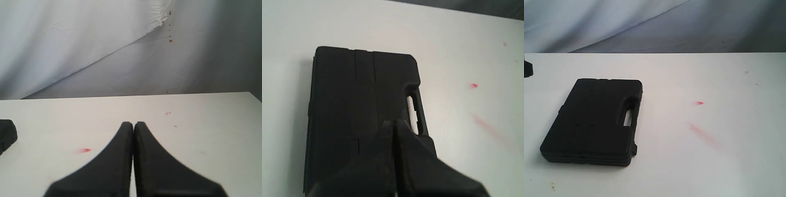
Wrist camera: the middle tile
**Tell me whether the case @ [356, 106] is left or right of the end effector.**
Left

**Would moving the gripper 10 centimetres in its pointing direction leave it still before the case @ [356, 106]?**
Yes

